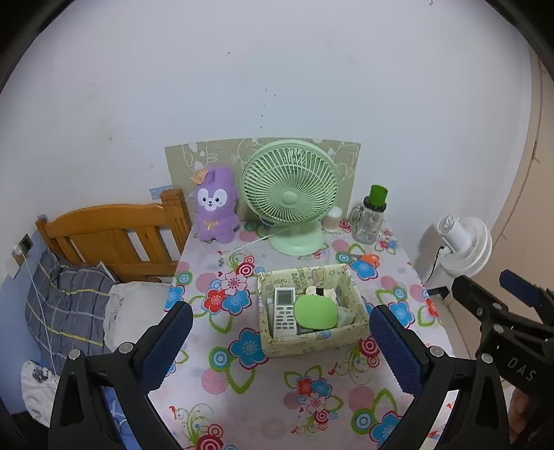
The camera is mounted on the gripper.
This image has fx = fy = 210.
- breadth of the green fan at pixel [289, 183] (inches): 8.3
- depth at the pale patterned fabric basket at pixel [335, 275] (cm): 46.4
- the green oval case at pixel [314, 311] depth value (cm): 40.4
